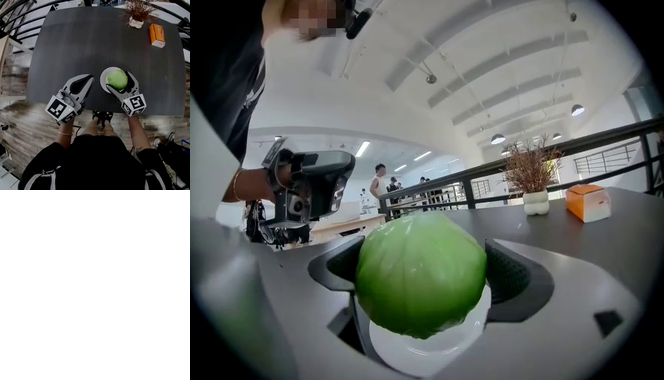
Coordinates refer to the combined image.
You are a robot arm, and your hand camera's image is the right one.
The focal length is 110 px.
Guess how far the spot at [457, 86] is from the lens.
The camera is 2.6 metres from the spot at [457, 86].

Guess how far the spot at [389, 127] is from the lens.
The camera is 2.2 metres from the spot at [389, 127].

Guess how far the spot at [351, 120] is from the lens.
The camera is 1.6 metres from the spot at [351, 120].

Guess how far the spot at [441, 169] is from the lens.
The camera is 6.1 metres from the spot at [441, 169].

